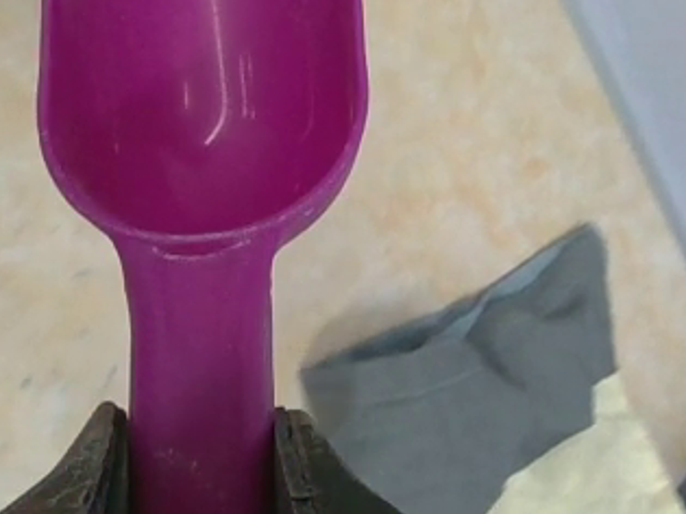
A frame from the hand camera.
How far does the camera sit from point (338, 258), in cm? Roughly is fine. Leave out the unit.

47

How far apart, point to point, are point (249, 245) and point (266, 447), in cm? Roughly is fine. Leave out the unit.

3

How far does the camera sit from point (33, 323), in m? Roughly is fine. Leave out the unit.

0.38

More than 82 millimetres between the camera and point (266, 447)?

Yes

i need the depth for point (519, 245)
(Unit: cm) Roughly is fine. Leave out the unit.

55

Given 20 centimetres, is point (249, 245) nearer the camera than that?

Yes

